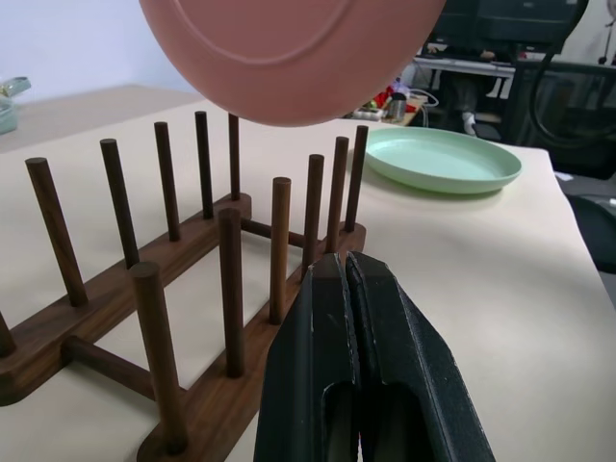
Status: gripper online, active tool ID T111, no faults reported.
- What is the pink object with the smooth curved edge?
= A pink plate or dish
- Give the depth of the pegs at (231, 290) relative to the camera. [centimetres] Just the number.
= 14.8
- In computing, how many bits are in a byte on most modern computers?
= Eight bits
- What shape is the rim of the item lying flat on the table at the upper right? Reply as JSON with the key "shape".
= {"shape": "round"}
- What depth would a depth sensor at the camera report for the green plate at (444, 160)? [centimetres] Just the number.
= 48.1
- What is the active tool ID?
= The active tool ID is T111.
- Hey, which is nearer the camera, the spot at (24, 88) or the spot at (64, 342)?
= spot at (64, 342)
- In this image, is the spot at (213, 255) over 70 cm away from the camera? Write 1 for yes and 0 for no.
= 0
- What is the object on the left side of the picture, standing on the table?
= It is a wooden dish rack with upright pegs.
